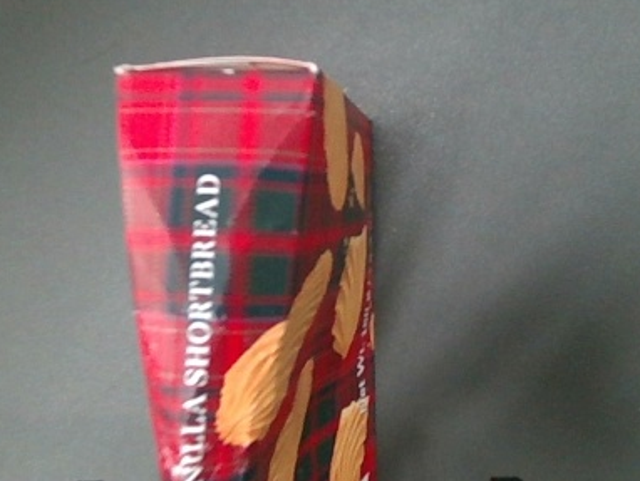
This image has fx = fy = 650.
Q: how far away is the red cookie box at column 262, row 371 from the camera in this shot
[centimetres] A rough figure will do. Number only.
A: 13
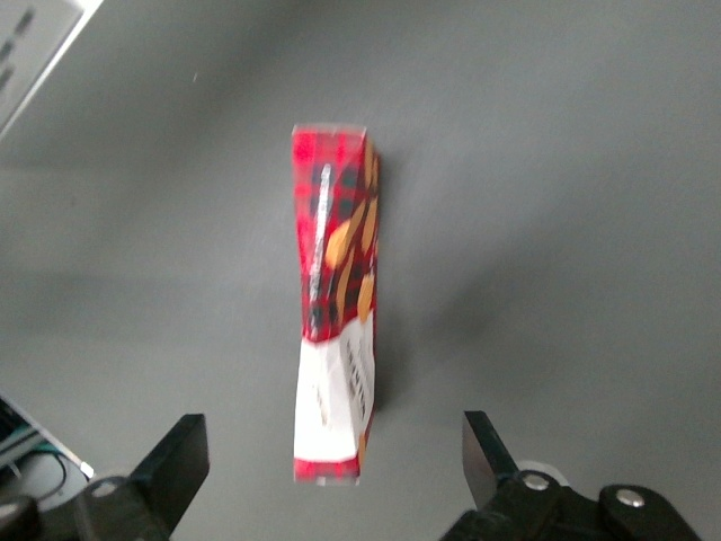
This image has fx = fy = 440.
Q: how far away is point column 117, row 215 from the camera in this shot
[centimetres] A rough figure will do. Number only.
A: 36
